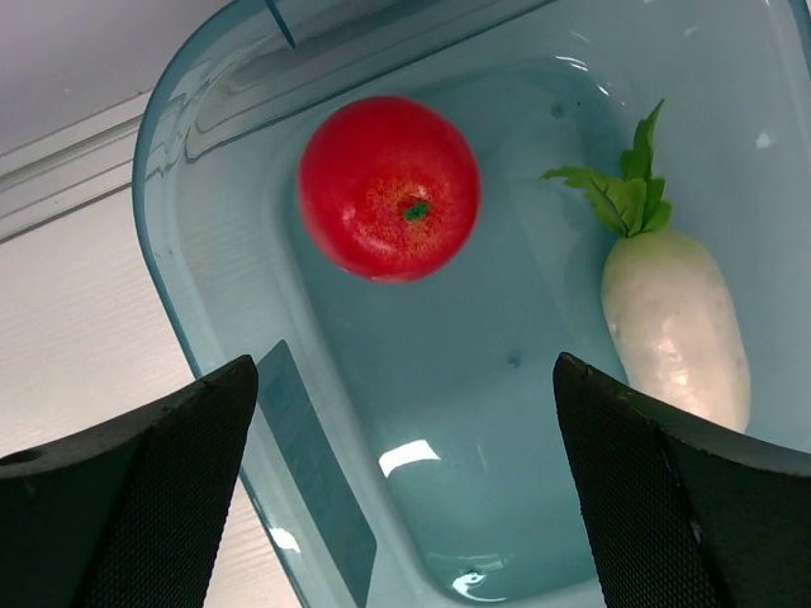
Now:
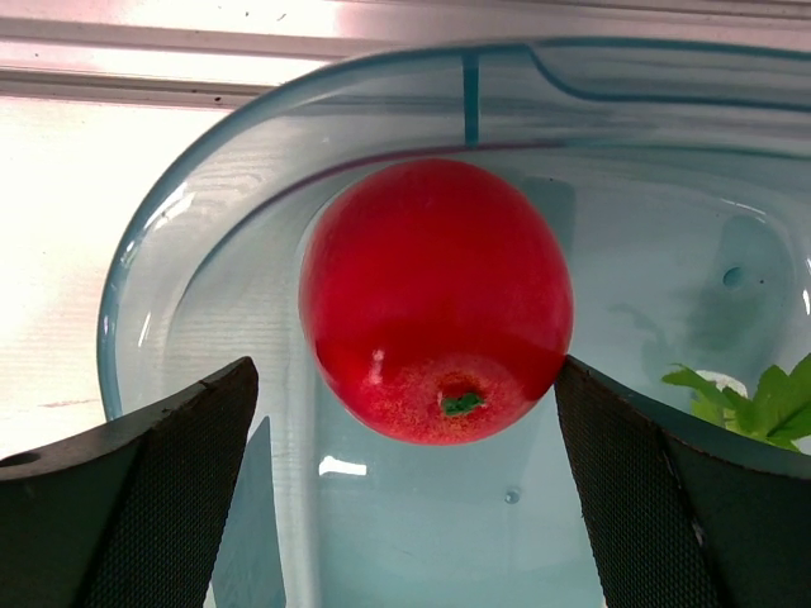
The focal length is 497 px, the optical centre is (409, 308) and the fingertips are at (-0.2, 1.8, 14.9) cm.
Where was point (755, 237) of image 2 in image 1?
[553, 77]
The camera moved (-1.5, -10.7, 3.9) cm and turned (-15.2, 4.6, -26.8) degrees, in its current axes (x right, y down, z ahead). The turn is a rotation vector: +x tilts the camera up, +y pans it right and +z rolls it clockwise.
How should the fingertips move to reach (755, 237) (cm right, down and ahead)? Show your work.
Match in image 1: (553, 77)
Lens distortion: small
Corrected for the turn = (553, 77) rotated by (15.2, -4.6, 26.8) degrees = (661, 5)
Shift in y = 5 - 237 = -232 px
Pixels from centre = 5 - 308 = -303 px
Depth = (focal length * move down - pixels from centre * move ahead) / shift = (497 * (-10.7) - (-303) * 3.9) / (-232) = (-5317.9 - (-1181.7)) / (-232) = -4136.2 / (-232) = 17.8 cm
Right of the camera ≈ 12.6 cm
Down from the camera ≈ -2.6 cm
Offset = (right, down, depth) - fingertips = (12.6, -2.6, 17.8) - (-0.2, 1.8, 14.9) = (12.8, -4.4, 2.9) cm
Is that point where the fingertips would close? no
